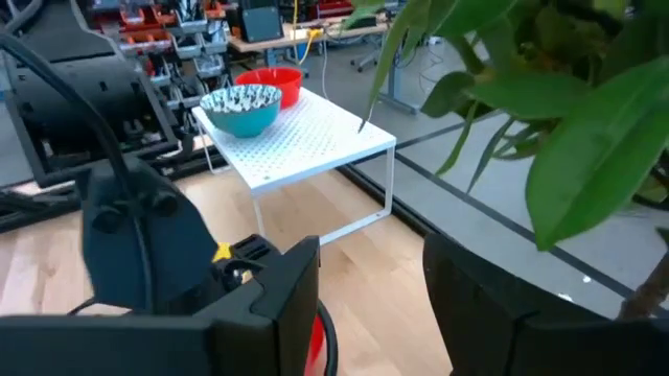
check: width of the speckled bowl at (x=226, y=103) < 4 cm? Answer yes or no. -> No.
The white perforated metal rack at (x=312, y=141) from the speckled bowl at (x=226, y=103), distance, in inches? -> Roughly 6.1 in.
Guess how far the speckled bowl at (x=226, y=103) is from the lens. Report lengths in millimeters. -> Estimated at 523 mm.
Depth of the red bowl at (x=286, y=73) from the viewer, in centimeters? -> I'd estimate 64.8 cm.
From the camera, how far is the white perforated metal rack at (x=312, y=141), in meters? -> Approximately 0.487 m.
